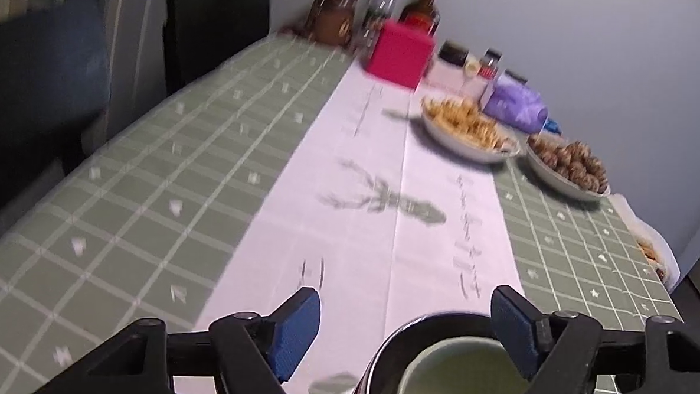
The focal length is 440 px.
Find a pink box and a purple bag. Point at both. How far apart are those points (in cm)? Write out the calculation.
Pink box: pixel (402, 53), depth ≈ 92.4 cm
Purple bag: pixel (513, 104), depth ≈ 100.9 cm
Gap in the image plane ≈ 28.0 cm
Depth gap = 100.9 - 92.4 = 8.5 cm
Straight-line distance = √(gap in the image plane² + depth gap²) = √(28.0² + 8.5²) = 29.3 cm
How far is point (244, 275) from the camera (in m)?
0.352
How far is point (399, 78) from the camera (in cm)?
95.2
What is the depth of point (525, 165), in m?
0.847
